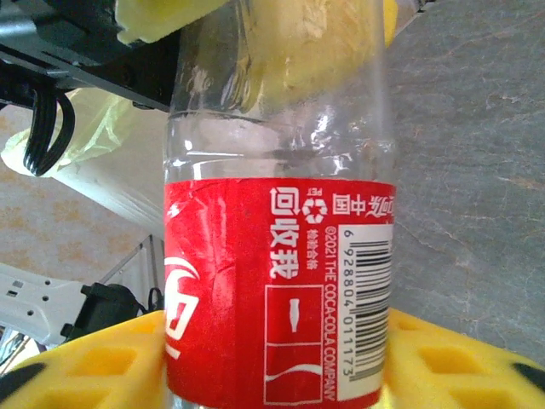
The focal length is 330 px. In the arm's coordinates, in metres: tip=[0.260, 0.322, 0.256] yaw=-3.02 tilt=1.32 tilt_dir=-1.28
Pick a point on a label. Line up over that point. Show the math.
Label: at (281, 290)
Spot straight below the gripper: (277, 326)
Gap right in the picture ≈ 0.020 m
Gap up in the picture ≈ -0.010 m, ignoring height (the point only appears above the landing spot because of the viewpoint)
Picture right, in the arm's axes = (cos(yaw), sin(yaw)) = (cos(-3.02), sin(-3.02)) = (-0.993, -0.121)
Picture up, in the arm's axes = (-sin(yaw), cos(yaw)) = (0.121, -0.993)
Move = gap right × picture right + gap up × picture up = 0.020 × (-0.993, -0.121) + (-0.010) × (0.121, -0.993) = (-0.021, 0.008) m
Target = tip + move = (0.260, 0.322) + (-0.021, 0.008) = (0.239, 0.330) m
Length of the move = √((-0.021)² + 0.008²) = 0.022 m
Lined up before the move (within 0.02 m)? 0.022 ≥ 0.02, so no
